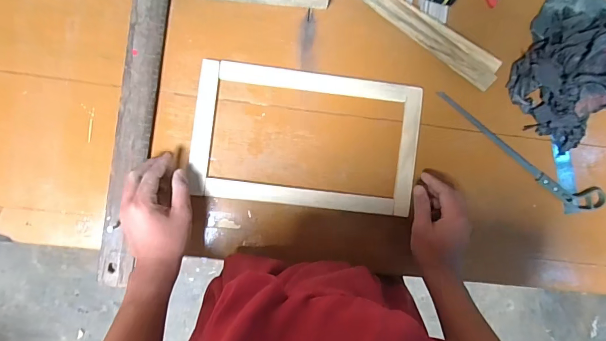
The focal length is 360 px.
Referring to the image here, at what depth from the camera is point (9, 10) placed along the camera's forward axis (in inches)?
21.63

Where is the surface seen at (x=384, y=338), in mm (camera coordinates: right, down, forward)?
(71, 147, 319)

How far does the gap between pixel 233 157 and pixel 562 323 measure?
1.55 m

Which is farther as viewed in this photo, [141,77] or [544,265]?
[544,265]

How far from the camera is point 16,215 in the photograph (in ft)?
1.80

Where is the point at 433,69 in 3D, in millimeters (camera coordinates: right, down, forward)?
(210, -162, 581)

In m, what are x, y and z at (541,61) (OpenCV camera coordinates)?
(0.373, -0.170, 0.560)

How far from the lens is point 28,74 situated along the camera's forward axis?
55.3 centimetres

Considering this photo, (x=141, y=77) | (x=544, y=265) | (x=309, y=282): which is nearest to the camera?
(x=309, y=282)

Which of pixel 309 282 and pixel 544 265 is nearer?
pixel 309 282

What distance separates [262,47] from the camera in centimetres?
57.4

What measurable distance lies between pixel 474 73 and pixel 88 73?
59.9cm

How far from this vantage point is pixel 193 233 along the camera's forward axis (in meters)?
0.56

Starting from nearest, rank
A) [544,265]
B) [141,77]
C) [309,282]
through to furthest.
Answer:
[309,282]
[141,77]
[544,265]

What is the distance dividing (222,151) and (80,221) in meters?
0.24

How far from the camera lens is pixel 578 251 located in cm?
62.4

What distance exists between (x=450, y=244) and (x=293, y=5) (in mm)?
419

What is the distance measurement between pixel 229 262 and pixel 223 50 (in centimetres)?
32.3

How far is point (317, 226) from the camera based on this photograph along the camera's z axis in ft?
1.89

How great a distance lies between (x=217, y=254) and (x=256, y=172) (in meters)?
0.14

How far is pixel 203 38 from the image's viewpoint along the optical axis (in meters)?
0.56

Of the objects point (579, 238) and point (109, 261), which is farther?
point (579, 238)

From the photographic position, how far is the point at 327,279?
0.47 m
